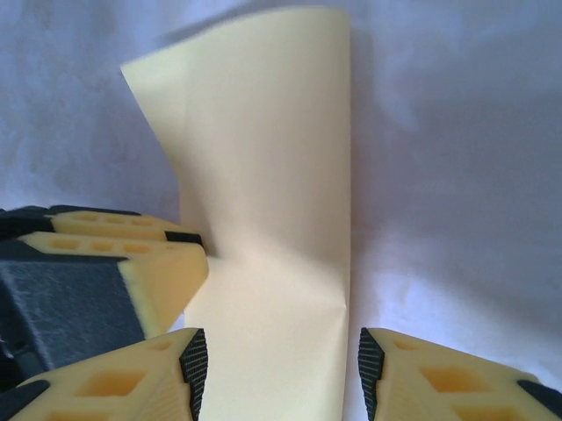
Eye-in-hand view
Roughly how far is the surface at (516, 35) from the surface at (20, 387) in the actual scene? 139mm
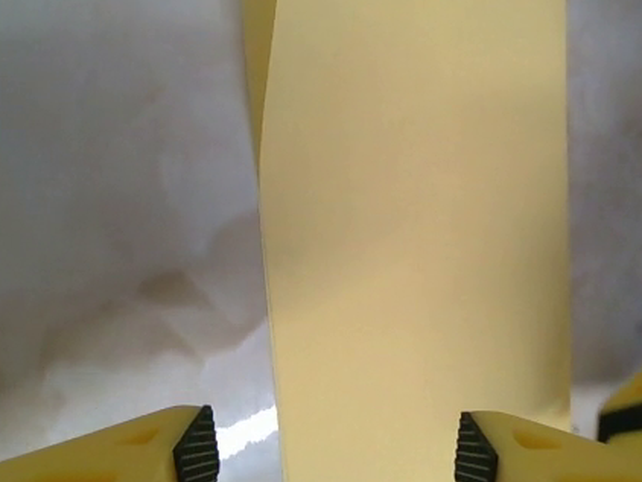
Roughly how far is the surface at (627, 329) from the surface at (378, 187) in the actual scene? 123mm
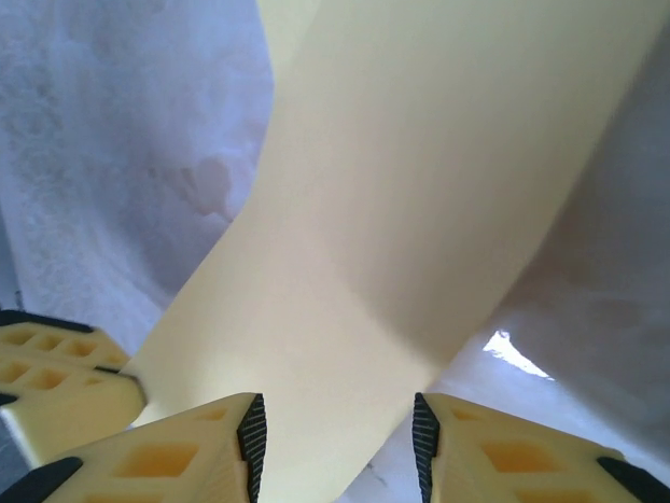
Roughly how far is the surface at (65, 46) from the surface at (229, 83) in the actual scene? 177mm
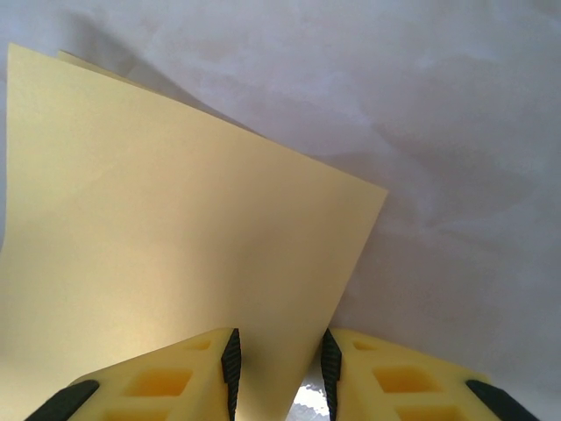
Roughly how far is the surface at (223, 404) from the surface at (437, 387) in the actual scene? 47mm
